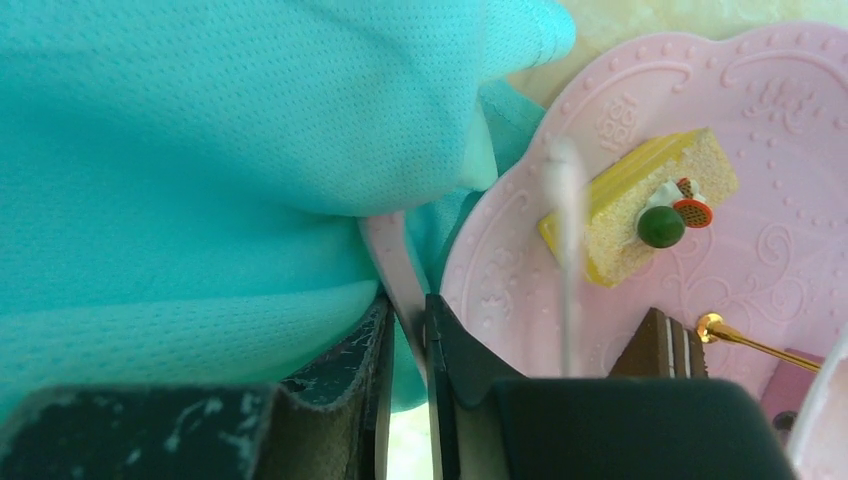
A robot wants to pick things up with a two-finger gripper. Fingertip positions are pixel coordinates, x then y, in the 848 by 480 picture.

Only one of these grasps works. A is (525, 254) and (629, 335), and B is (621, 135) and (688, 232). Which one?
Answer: B

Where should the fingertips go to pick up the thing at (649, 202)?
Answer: [[561, 136], [689, 259]]

